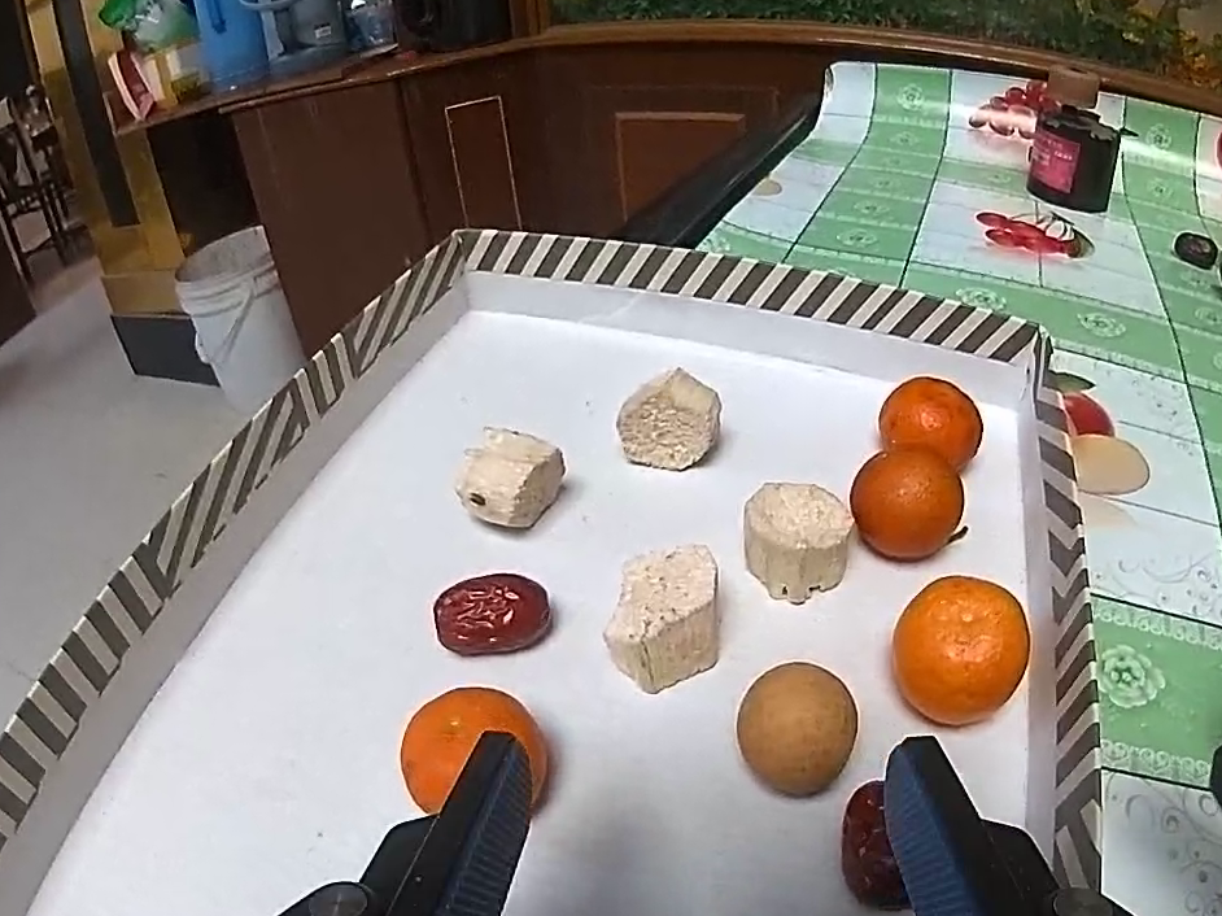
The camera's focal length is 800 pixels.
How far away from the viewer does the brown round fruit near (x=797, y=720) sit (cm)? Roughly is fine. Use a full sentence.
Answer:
The brown round fruit near (x=797, y=720) is at a depth of 16 cm.
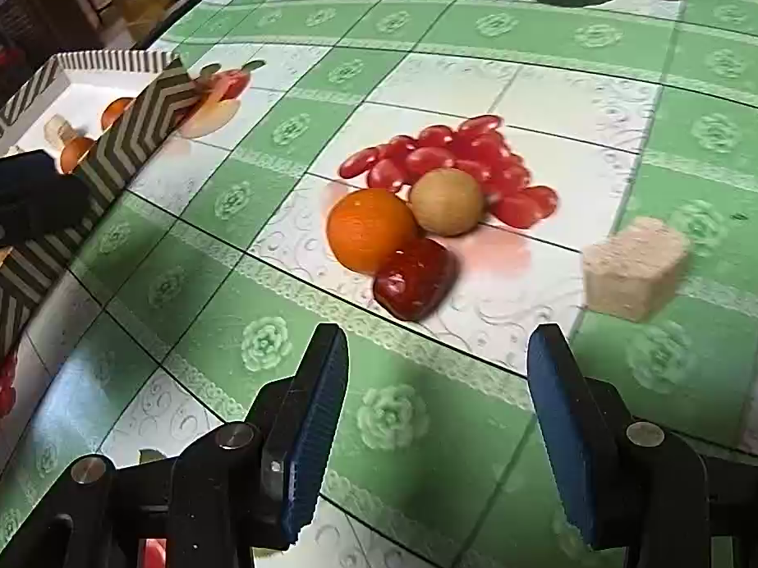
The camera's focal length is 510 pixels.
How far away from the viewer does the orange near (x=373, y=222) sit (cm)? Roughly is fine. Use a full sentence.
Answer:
The orange near (x=373, y=222) is at a depth of 17 cm.
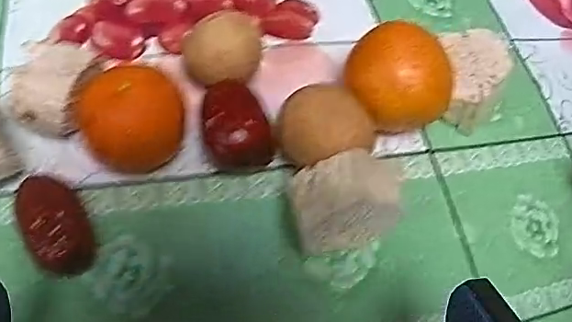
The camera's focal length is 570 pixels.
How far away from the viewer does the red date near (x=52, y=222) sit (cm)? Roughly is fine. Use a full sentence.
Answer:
The red date near (x=52, y=222) is at a depth of 14 cm.
